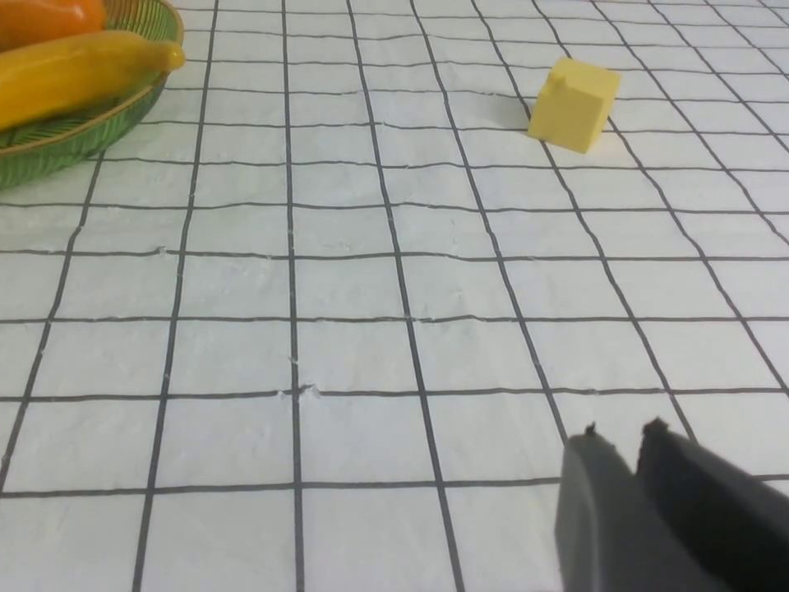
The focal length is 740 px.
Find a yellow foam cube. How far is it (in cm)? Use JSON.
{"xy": [579, 91], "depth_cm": 39.8}
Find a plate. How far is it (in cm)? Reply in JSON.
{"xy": [16, 157], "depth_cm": 33.5}
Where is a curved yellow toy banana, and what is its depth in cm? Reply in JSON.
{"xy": [49, 79], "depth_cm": 38.5}
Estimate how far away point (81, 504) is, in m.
0.243
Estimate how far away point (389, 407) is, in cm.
27.8
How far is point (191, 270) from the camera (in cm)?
33.0
